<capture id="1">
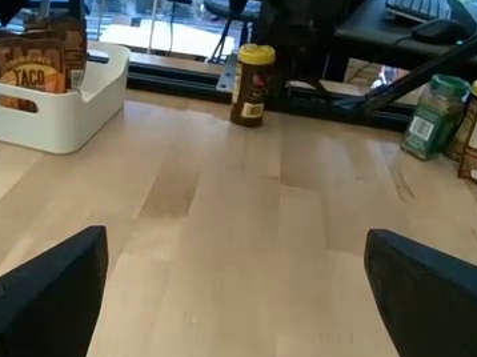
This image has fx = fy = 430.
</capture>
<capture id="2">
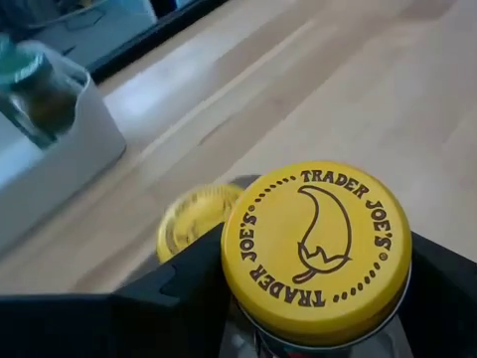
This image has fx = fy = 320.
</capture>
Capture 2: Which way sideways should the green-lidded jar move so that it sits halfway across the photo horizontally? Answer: right
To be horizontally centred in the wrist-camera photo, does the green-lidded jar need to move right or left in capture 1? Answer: left
